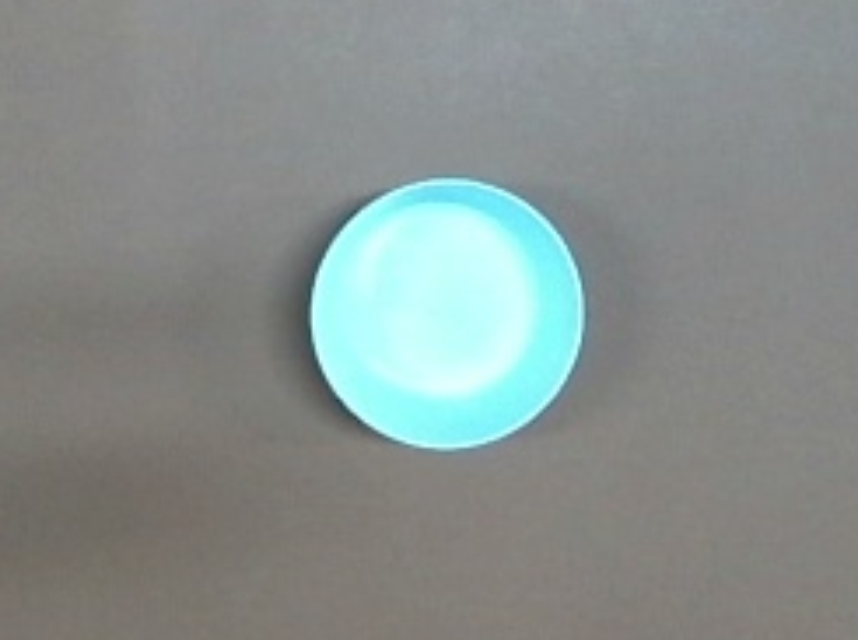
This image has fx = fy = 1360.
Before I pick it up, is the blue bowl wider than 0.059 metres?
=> Yes.
